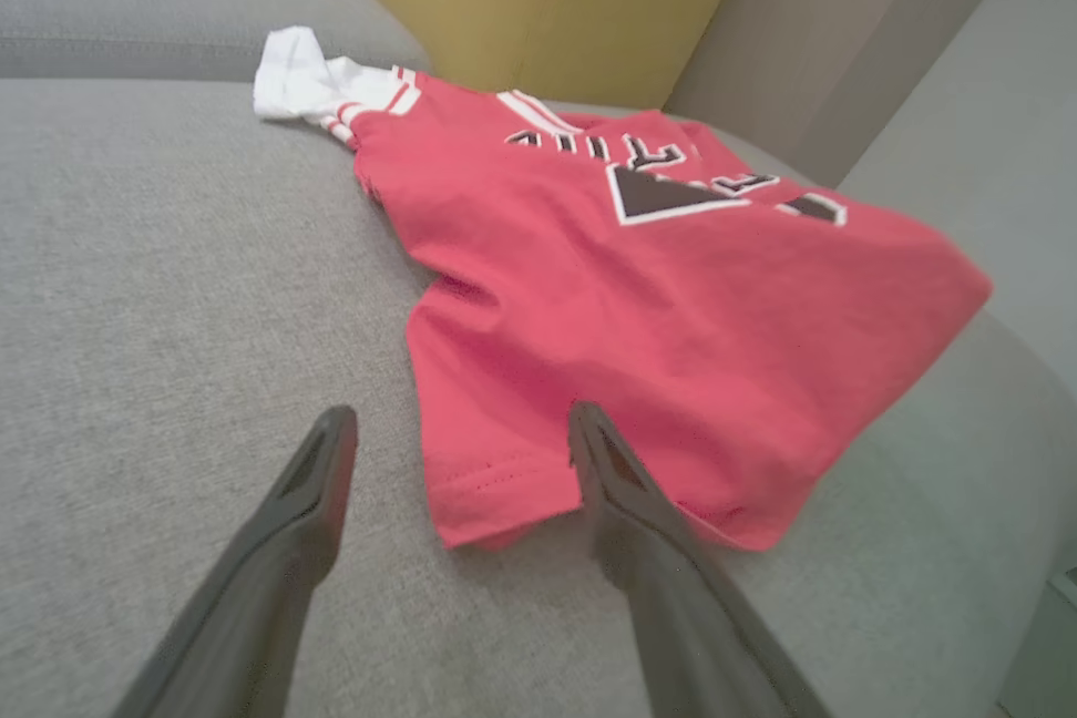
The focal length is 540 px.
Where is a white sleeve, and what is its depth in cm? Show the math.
Pixel: (309, 85)
Edge pixels: (260, 65), (393, 105)
Size in the image = sqrt((393 - 260)^2 + (105 - 65)^2) = 139 px
Real size: about 7.8 cm
Distance = focal length * real size / size in the image = 540 * 7.8 / 139 = 30.3 cm
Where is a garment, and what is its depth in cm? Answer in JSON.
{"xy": [684, 290], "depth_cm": 18.5}
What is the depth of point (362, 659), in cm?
12.8
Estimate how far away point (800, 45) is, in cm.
62.2
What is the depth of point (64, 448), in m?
0.136
